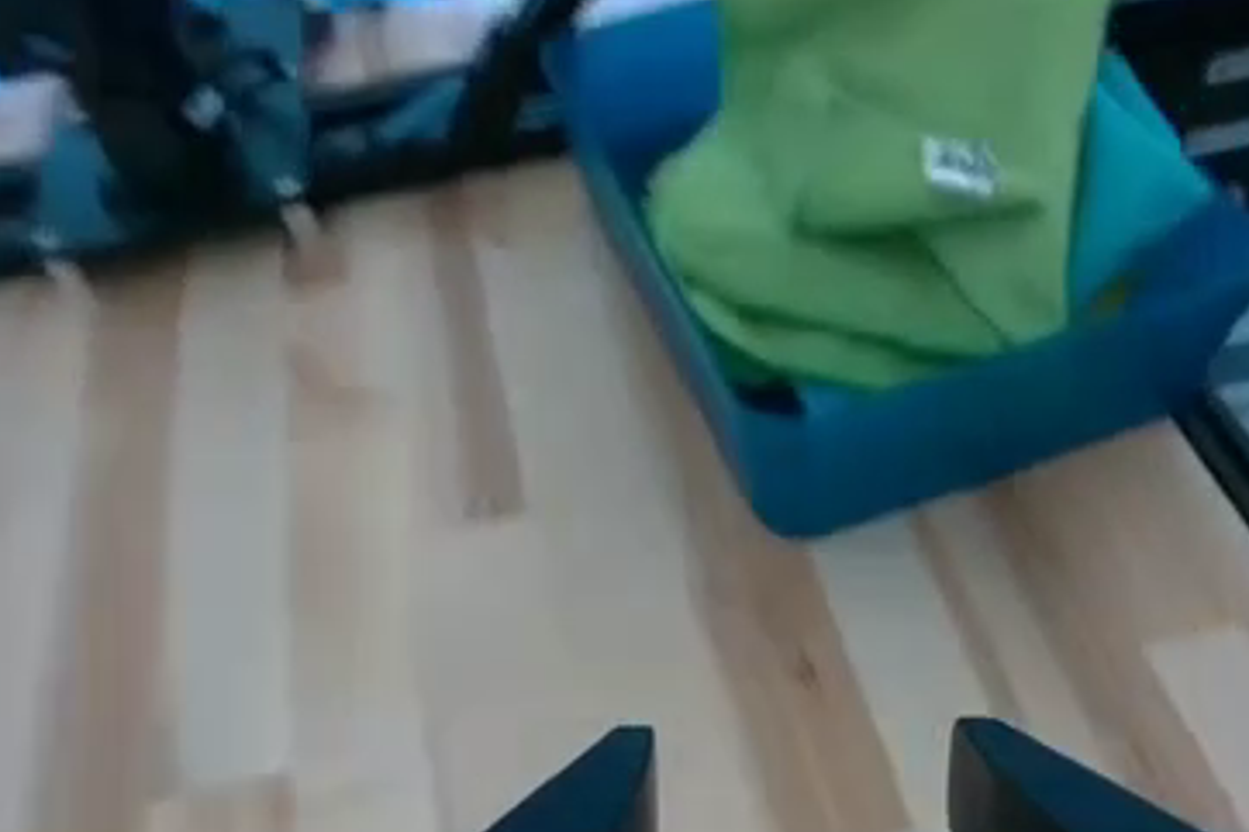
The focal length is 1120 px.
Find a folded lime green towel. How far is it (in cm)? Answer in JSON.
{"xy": [891, 136], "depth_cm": 35.9}
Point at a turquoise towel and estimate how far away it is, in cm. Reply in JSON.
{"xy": [1150, 184], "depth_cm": 36.9}
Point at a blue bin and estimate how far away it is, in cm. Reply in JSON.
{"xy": [1029, 412], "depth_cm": 36.3}
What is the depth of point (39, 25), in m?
0.440
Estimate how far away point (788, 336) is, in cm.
39.2
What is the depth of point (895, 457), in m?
0.356
